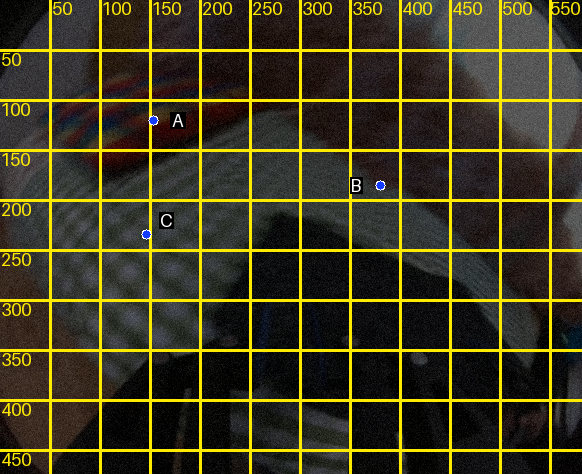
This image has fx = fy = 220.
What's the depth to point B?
18.3 in
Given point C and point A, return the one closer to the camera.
point C
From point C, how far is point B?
18.0 in
